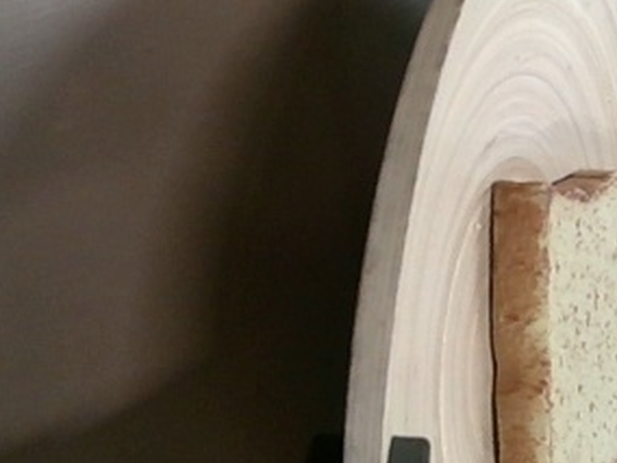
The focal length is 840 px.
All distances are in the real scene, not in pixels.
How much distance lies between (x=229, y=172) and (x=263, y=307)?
37 mm

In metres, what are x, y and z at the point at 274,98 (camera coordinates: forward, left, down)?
(0.225, 0.008, -0.035)

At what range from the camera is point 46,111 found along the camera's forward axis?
17.6cm

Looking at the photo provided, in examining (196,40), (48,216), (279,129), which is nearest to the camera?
(48,216)

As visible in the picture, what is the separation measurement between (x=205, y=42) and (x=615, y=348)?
0.17 meters

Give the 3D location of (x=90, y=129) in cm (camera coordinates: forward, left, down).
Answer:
(18.4, 4.5, -2.2)

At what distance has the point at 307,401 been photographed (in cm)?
23.9

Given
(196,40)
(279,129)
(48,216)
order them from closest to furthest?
(48,216), (196,40), (279,129)

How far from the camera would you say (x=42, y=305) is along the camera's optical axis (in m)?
0.18

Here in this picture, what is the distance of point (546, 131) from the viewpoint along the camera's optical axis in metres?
0.26

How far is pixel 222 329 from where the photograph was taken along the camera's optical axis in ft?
0.70

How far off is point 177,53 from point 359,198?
7.8cm

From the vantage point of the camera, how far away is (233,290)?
0.22m

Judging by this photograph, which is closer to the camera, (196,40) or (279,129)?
(196,40)

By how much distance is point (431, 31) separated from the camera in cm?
16.9

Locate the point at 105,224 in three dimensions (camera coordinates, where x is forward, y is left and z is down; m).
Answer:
(0.187, 0.043, -0.002)

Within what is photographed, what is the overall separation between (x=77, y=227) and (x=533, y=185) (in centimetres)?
12.5

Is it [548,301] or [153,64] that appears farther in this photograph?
[548,301]

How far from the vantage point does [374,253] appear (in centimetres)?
15.2

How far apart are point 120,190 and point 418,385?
80 mm

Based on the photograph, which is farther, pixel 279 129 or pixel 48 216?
pixel 279 129

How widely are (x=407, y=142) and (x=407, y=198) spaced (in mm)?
12

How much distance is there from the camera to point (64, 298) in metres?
0.18
